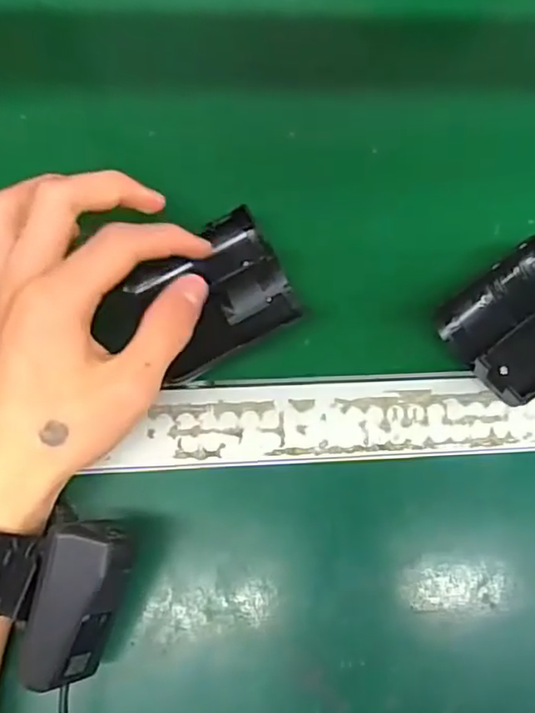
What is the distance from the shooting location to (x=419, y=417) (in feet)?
1.026

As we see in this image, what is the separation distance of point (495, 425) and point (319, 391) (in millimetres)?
97

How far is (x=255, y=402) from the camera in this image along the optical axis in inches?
12.74

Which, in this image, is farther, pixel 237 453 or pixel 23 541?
pixel 237 453

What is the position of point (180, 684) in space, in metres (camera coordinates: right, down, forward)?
(-0.040, 0.158, 0.284)

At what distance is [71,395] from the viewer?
0.273 m

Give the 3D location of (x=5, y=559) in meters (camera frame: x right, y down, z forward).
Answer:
(-0.109, 0.089, 0.271)

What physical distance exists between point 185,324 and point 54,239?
6.5 centimetres

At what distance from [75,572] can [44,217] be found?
0.152 m

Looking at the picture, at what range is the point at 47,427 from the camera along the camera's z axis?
27.2cm

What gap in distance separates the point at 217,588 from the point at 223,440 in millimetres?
75

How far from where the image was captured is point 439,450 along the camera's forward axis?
1.009 ft

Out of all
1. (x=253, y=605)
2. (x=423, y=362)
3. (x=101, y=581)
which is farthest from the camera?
(x=423, y=362)

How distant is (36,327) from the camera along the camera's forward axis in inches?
10.48

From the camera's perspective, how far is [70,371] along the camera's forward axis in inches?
10.71

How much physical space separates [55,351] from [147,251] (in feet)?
0.197

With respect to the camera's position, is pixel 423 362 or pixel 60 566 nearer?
pixel 60 566

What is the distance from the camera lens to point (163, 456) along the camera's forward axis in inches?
12.53

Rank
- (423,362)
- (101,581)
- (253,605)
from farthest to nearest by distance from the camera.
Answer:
1. (423,362)
2. (253,605)
3. (101,581)

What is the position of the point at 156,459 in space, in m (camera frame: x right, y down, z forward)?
(-0.054, 0.055, 0.317)

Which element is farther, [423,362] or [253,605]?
[423,362]

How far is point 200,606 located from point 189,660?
2.5 centimetres

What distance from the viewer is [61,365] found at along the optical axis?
0.270 m
